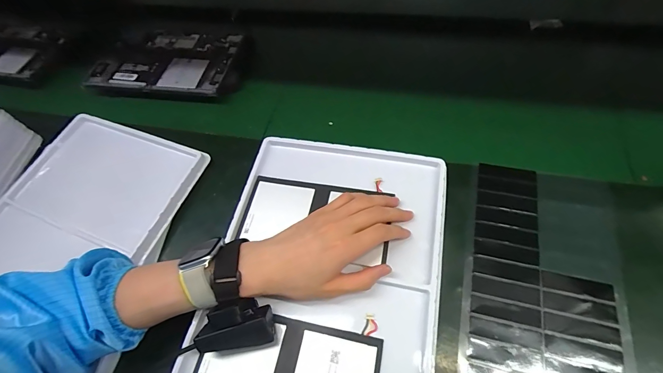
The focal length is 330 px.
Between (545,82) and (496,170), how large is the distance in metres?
0.30

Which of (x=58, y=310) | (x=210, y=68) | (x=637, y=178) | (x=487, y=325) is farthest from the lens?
(x=210, y=68)

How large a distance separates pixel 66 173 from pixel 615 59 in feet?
2.96

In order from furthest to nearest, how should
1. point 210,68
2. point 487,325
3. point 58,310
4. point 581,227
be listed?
point 210,68 > point 581,227 > point 487,325 > point 58,310

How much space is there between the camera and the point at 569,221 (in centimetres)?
38.7

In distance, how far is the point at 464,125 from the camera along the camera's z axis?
1.644 ft

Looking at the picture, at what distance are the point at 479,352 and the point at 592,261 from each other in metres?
0.17

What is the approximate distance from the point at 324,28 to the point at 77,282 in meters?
0.59

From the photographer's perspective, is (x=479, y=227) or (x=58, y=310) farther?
(x=479, y=227)

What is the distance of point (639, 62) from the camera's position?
560mm

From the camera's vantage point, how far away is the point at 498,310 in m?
0.35

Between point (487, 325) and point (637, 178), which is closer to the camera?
point (487, 325)

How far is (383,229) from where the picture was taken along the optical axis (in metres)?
0.34

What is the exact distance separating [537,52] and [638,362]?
490 mm

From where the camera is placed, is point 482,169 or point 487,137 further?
point 487,137

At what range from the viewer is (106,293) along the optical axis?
12.23 inches

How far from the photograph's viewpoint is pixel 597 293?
1.138 feet

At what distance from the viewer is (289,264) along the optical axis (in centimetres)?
31.9

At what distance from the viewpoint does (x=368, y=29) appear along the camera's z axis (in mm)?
652

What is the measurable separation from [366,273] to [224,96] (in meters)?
0.38

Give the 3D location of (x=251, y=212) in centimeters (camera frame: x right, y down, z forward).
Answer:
(-9.7, 3.1, 39.8)

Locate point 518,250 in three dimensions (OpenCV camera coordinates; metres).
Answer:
(0.215, 0.074, 0.379)

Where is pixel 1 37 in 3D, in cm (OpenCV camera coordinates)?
(-63.3, -28.5, 63.1)
